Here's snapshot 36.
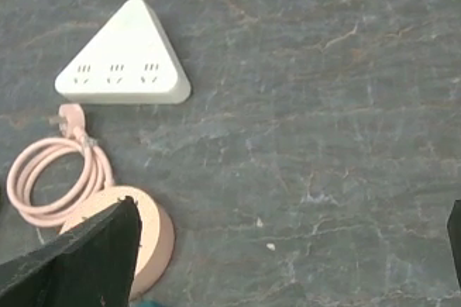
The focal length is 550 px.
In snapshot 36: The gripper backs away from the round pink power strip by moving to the right.
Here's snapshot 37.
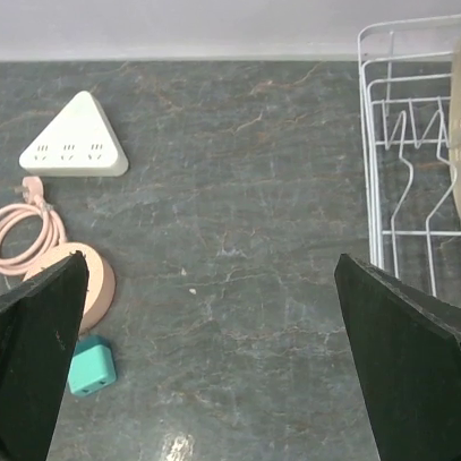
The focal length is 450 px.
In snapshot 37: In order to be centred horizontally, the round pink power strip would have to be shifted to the right.
